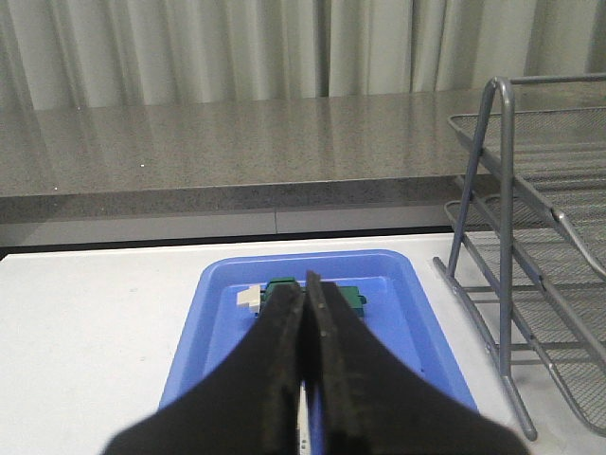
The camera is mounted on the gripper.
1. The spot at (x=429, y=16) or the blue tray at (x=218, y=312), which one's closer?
the blue tray at (x=218, y=312)
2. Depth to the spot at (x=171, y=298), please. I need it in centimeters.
59 centimeters
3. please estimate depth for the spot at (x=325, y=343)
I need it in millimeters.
85 millimeters
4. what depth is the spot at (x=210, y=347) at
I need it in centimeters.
50 centimeters
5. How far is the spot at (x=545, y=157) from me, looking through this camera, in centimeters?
54 centimeters
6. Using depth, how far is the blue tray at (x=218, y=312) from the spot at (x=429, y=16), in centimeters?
97 centimeters
